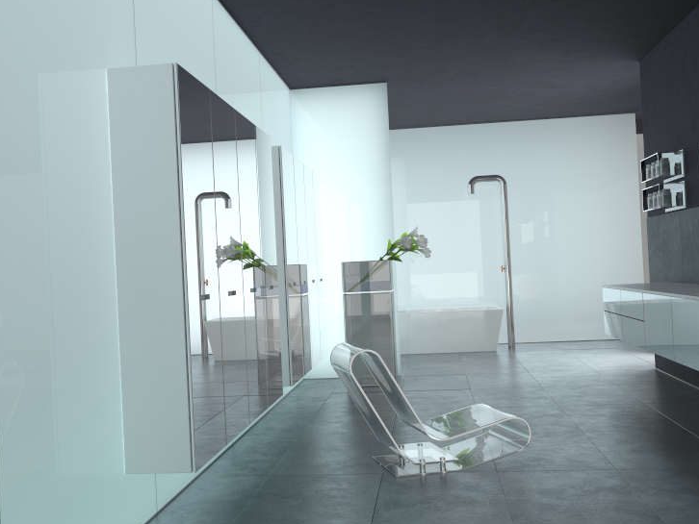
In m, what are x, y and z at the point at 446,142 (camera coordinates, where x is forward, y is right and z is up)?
(14.70, 1.65, 2.05)

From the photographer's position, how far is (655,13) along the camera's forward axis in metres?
8.55

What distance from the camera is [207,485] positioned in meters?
5.73

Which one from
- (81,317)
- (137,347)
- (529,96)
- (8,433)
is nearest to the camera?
(8,433)

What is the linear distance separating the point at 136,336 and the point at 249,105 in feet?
14.3

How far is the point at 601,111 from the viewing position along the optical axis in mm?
14120

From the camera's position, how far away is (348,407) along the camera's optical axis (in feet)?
28.6

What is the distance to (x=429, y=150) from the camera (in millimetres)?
14718

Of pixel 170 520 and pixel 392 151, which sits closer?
pixel 170 520

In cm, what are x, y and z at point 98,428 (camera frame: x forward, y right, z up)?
(427, -127, -84)

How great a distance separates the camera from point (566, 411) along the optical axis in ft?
26.0

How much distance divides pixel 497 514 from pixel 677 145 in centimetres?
584

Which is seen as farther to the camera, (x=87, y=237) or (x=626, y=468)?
(x=626, y=468)

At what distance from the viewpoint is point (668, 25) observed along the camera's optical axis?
29.6ft

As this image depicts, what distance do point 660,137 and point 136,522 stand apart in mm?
7561

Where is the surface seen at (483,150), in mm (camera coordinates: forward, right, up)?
(14639, 2285, 1904)

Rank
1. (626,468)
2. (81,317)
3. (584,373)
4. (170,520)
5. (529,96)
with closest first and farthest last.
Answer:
(81,317) → (170,520) → (626,468) → (584,373) → (529,96)

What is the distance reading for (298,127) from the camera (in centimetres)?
1105

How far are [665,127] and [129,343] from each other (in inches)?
283

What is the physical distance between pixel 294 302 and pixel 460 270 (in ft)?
22.9

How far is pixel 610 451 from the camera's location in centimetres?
625

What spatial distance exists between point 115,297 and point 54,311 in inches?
29.8

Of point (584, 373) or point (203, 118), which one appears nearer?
point (203, 118)
